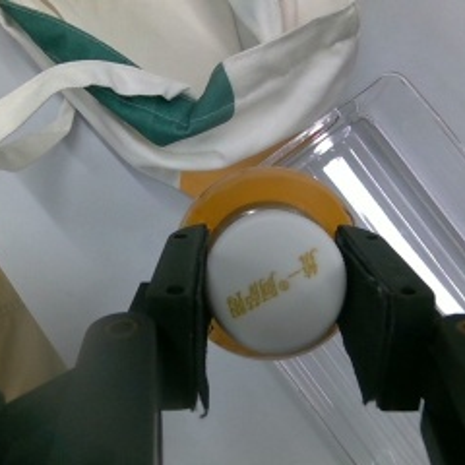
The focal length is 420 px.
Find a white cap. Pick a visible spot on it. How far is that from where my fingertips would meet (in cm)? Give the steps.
Where the fingertips would meet: at (267, 256), depth ≈ 11.2 cm
White cap: at (276, 270), depth ≈ 8.8 cm
Ahead = object depth − fingertip depth = 8.8 − 11.2 = -2.4 cm
Right of the fingertips ≈ 0.0 cm
Down from the fingertips ≈ 0.1 cm
Total distance = √(ahead² + right² + down²) = √((-2.4)² + 0.0² + 0.1²) = 2.4 cm
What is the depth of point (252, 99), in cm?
23.2
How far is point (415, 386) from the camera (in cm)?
7.6
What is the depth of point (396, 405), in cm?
7.8
